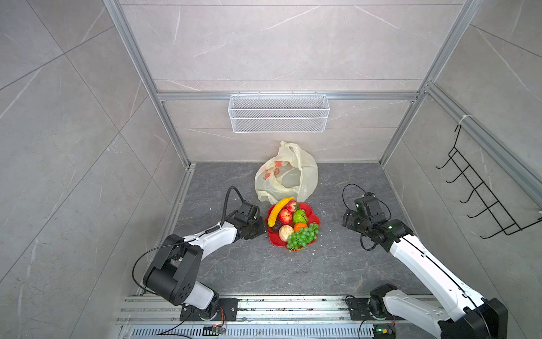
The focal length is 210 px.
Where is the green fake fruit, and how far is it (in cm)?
(299, 216), 92.6 cm
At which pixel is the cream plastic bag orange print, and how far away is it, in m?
(292, 173), 1.172 m
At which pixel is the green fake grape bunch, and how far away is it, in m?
(301, 238), 0.829 m
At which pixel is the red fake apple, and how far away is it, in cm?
(285, 217), 92.7 cm
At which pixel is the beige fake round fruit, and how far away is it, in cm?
(284, 232), 87.5 cm
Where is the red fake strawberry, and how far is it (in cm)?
(292, 206), 94.6 cm
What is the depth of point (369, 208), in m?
0.602
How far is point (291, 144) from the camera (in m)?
0.976
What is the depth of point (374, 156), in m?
1.245
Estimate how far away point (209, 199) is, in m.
1.064
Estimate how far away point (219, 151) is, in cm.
119.3
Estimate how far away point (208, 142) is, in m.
1.143
